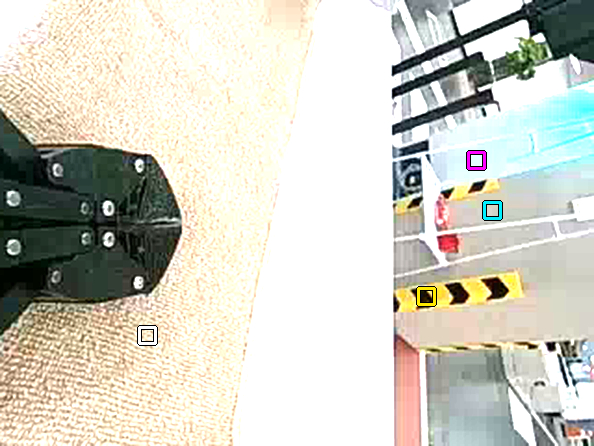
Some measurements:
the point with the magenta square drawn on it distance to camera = 241.3 centimeters
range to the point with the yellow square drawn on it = 214.8 centimeters
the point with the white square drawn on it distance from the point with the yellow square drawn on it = 212.1 centimeters
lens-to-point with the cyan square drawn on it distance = 217.8 centimeters
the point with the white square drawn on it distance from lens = 20.2 centimeters
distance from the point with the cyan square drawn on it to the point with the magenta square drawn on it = 39.3 centimeters
